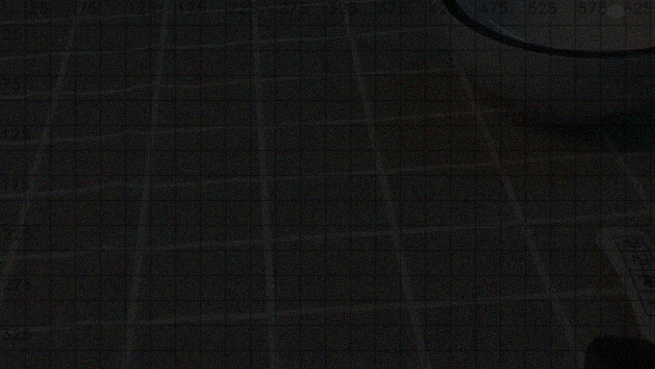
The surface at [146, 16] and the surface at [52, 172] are 14.5 centimetres apart.
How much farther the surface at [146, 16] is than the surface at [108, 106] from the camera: 7.3 centimetres.
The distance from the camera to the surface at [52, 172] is 40.0 centimetres.
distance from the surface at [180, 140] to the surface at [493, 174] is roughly 13.6 centimetres
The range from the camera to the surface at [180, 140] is 41.8 centimetres.
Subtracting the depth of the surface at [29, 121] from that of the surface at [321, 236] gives -7.2 centimetres.
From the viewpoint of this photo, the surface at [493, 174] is 39.0 centimetres away.
